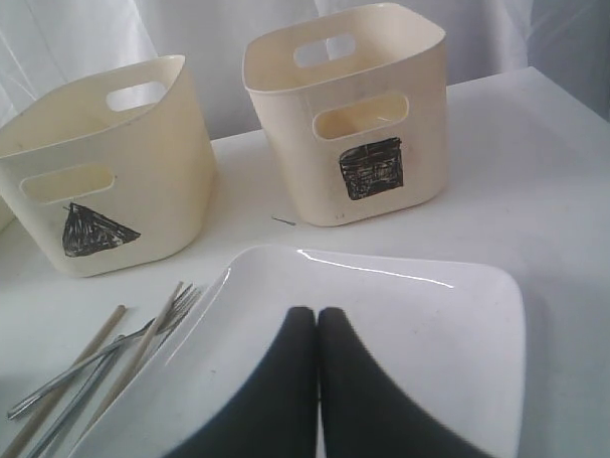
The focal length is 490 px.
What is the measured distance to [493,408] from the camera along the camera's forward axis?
0.250m

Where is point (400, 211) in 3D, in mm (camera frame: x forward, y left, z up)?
(416, -80, 14)

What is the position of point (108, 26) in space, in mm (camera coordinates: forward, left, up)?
(690, 275, 282)

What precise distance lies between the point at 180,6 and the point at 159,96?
0.126 m

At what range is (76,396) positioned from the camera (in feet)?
1.092

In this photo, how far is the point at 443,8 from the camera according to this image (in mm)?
606

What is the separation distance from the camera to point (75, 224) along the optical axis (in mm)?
418

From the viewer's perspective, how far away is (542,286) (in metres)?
0.308

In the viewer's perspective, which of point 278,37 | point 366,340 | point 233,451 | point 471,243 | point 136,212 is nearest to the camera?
point 233,451

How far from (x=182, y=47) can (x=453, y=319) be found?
1.843 ft

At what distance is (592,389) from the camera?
246mm

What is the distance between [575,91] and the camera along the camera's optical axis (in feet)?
2.032

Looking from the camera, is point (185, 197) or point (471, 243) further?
point (185, 197)

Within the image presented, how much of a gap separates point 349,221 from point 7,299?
321mm

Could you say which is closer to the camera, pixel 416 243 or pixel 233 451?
pixel 233 451

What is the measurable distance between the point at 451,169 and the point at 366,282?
0.165m

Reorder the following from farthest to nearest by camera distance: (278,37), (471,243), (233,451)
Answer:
(278,37), (471,243), (233,451)

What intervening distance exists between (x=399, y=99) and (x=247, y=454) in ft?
1.225

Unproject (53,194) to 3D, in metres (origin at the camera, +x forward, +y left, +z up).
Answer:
(0.447, 0.224, 0.031)

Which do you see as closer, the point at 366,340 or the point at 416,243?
the point at 366,340

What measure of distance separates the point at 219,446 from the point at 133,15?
2.384 ft

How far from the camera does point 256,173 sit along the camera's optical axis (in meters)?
0.557

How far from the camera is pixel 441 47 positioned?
0.339 m
